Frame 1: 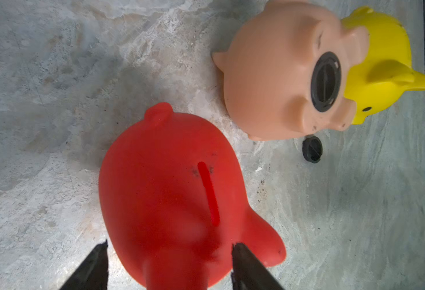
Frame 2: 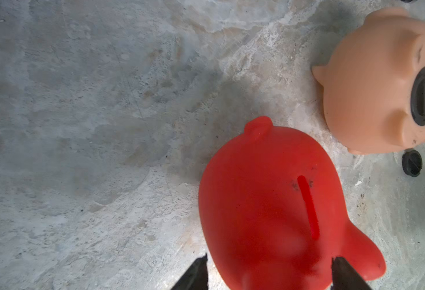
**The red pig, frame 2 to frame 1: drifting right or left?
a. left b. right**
a

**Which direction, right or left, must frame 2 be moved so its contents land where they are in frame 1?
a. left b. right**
a

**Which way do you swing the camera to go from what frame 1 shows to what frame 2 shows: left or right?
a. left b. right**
a

